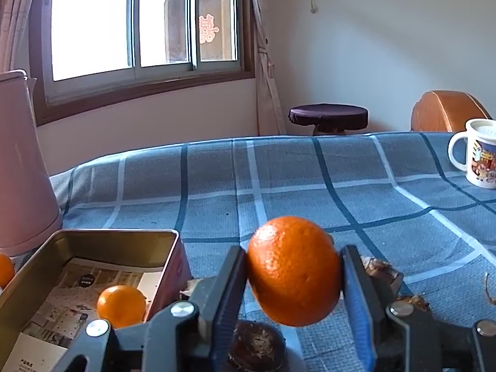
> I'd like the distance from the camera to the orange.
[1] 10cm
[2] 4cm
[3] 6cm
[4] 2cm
[1]
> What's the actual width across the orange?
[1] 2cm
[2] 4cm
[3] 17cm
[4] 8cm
[2]
